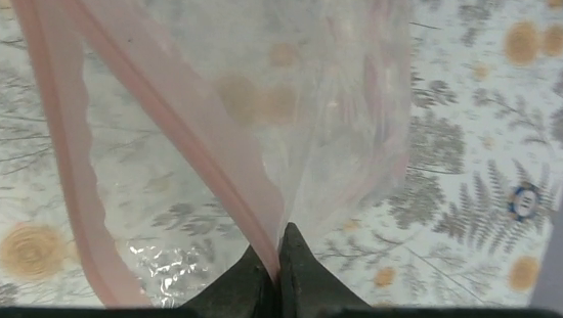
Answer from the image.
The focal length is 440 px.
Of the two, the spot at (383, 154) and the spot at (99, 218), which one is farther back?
spot at (383, 154)
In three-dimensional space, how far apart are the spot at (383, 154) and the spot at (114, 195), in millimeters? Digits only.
215
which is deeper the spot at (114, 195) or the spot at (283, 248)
spot at (114, 195)
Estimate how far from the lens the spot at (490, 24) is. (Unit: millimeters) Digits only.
396
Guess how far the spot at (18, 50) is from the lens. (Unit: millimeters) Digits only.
279
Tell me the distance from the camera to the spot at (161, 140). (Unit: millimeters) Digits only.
316
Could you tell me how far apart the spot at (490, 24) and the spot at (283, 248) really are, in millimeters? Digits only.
366
